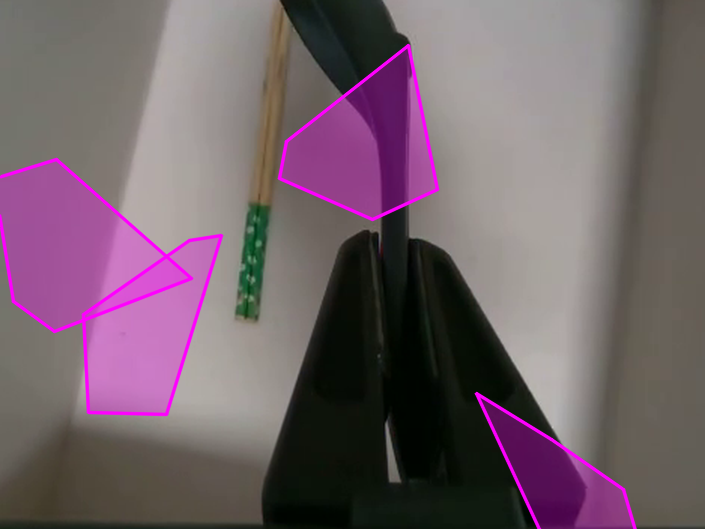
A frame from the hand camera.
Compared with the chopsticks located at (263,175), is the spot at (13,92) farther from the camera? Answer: no
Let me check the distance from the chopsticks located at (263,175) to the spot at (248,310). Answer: 8.7 cm
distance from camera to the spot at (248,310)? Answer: 30.9 cm
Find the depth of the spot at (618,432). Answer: 28.2 cm
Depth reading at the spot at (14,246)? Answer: 23.0 cm
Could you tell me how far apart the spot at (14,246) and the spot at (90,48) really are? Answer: 11.0 cm
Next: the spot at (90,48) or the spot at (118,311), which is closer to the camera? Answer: the spot at (90,48)
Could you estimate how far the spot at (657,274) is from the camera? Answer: 27.2 cm
